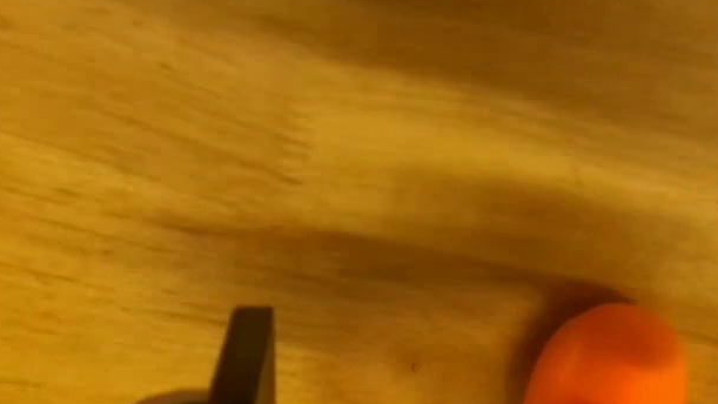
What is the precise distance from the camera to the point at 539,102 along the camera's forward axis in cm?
19.3

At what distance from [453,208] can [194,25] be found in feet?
0.24

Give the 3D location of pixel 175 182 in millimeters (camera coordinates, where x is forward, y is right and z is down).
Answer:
(202, -43, -4)

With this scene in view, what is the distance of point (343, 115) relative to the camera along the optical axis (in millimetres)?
195

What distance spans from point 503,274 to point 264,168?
2.49 inches

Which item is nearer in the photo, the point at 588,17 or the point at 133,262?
the point at 588,17

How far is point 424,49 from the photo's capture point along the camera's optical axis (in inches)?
7.45

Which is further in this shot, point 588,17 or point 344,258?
point 344,258

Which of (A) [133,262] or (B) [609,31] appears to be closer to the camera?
(B) [609,31]

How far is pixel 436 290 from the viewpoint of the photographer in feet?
0.70

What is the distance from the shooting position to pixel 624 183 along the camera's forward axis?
0.658ft

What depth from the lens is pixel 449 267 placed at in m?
0.21

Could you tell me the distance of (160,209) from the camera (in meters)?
0.20

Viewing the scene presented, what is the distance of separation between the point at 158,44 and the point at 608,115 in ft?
0.33

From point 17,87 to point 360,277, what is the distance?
91 mm

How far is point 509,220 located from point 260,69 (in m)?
0.07

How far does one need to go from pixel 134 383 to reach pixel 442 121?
10.6cm

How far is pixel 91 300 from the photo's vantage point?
0.21 m

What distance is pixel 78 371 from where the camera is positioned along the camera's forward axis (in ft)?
0.73

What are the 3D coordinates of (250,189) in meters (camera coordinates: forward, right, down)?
(0.203, -0.025, -0.003)

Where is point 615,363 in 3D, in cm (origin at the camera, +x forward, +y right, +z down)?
(19.5, 5.8, 3.7)
